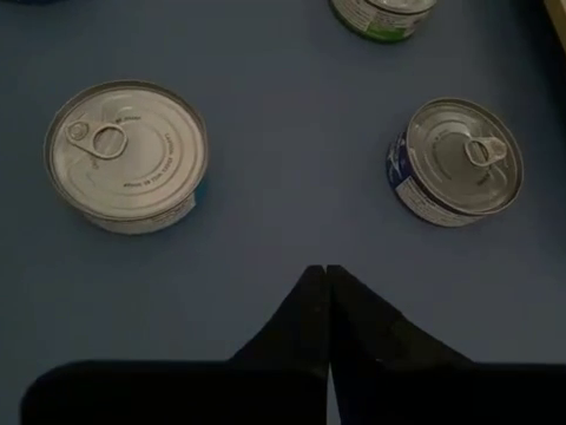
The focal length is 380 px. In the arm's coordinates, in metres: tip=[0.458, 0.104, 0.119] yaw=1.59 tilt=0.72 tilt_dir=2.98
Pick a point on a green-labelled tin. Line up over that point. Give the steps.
Green-labelled tin: at (384, 19)
Where the gripper would land: (270, 319)
Offset right in the picture ≈ 0.081 m
Offset up in the picture ≈ 0.220 m
Picture right, in the arm's axes = (cos(yaw), sin(yaw)) = (cos(1.59), sin(1.59)) = (-0.019, 1.000)
Picture up, in the arm's axes = (-sin(yaw), cos(yaw)) = (-1.000, -0.019)
Move = offset right * picture right + offset up * picture up = 0.081 * (-0.019, 1.000) + 0.220 * (-1.000, -0.019) = (-0.222, 0.077) m
Goal = tip + move = (0.458, 0.104) + (-0.222, 0.077) = (0.236, 0.181) m
Distance to move = sqrt((-0.222)^2 + 0.077^2) = 0.235 m
Lined up already (within 0.02 m)? 0.235 >= 0.02, so no
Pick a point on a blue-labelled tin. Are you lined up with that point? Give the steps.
Blue-labelled tin: at (453, 157)
Where the gripper would land: (270, 319)
Offset right in the picture ≈ 0.118 m
Offset up in the picture ≈ 0.104 m
Picture right, in the arm's axes = (cos(yaw), sin(yaw)) = (cos(1.59), sin(1.59)) = (-0.019, 1.000)
Picture up, in the arm's axes = (-sin(yaw), cos(yaw)) = (-1.000, -0.019)
Move = offset right * picture right + offset up * picture up = 0.118 * (-0.019, 1.000) + 0.104 * (-1.000, -0.019) = (-0.106, 0.116) m
Goal = tip + move = (0.458, 0.104) + (-0.106, 0.116) = (0.352, 0.220) m
Distance to move = sqrt((-0.106)^2 + 0.116^2) = 0.157 m
Lined up (within 0.02 m)? 0.157 >= 0.02, so no
